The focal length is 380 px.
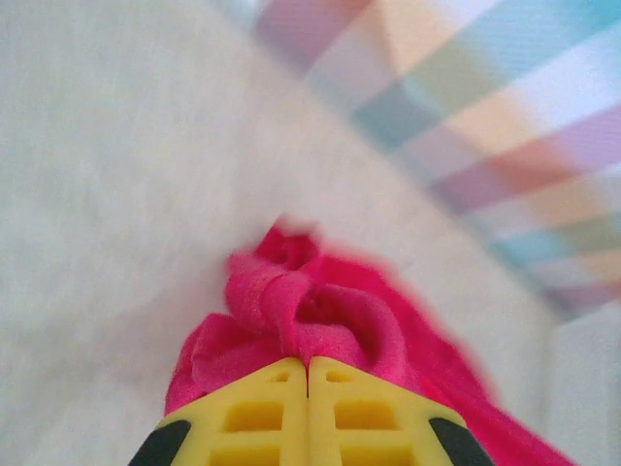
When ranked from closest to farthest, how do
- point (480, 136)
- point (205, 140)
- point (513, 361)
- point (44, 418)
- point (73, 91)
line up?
point (44, 418) < point (73, 91) < point (205, 140) < point (480, 136) < point (513, 361)

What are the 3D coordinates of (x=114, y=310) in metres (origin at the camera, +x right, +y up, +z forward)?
(-0.160, -0.064, 0.317)

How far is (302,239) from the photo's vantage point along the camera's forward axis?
1.334 feet

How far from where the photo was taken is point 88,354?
0.300 metres

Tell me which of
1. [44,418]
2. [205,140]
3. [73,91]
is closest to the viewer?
[44,418]

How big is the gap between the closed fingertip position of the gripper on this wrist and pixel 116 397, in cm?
27.8

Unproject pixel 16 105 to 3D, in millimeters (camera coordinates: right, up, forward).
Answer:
(-240, 107, 313)

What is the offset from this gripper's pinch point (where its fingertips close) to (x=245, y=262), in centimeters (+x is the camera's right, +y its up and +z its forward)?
(-5.9, 0.8, 27.8)

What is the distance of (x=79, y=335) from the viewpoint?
30.0cm

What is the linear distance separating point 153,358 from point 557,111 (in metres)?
0.509

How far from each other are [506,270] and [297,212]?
42.6cm

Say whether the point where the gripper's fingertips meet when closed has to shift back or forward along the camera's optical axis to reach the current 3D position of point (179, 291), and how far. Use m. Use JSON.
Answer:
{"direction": "forward", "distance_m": 0.257}

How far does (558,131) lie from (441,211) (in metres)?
0.187

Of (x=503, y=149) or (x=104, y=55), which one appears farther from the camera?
(x=503, y=149)

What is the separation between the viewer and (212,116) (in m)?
0.412

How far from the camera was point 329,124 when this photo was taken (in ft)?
1.657

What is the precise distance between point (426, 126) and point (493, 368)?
37.6cm

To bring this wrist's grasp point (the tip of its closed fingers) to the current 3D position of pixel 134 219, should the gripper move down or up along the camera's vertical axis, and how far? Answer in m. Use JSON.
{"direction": "up", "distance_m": 0.048}

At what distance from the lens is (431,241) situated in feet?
1.847

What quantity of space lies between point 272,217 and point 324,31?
245 mm

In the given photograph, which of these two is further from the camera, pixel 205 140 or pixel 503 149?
pixel 503 149

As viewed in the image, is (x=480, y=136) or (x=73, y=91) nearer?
(x=73, y=91)

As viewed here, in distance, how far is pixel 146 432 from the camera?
1.015ft

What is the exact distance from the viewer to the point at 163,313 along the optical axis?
0.338m

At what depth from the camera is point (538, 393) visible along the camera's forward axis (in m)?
0.625

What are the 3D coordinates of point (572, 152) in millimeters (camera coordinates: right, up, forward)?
(341, 104, 480)

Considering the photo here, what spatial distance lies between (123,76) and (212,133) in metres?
0.099
